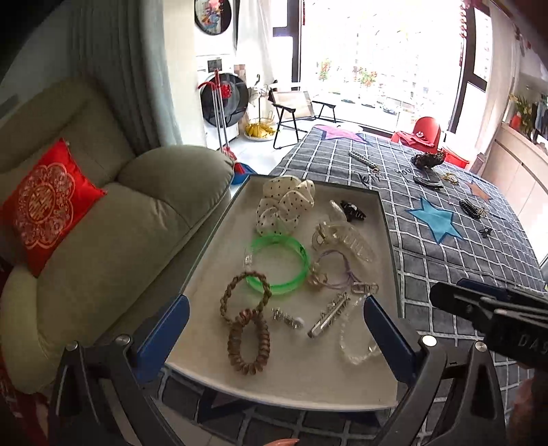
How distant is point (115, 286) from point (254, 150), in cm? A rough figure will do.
165 centimeters
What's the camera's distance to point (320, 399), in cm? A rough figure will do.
14 centimeters
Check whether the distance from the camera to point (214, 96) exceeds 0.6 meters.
yes
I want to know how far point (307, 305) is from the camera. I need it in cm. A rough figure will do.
21 centimeters
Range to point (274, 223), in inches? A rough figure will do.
10 inches
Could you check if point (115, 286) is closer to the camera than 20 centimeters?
no
